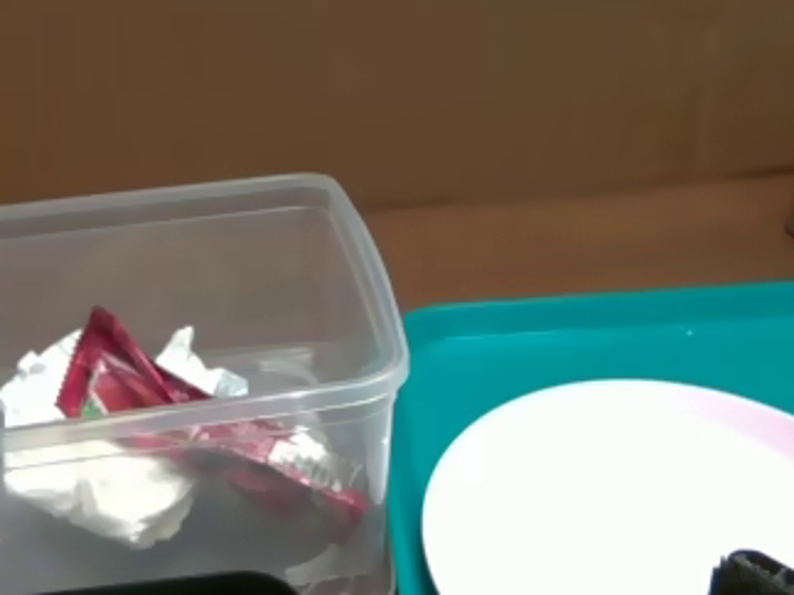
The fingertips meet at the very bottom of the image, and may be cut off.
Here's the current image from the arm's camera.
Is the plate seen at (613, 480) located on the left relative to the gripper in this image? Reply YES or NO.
NO
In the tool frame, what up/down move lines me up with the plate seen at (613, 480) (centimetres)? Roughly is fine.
down: 14 centimetres
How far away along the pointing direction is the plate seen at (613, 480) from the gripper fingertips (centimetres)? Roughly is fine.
20 centimetres
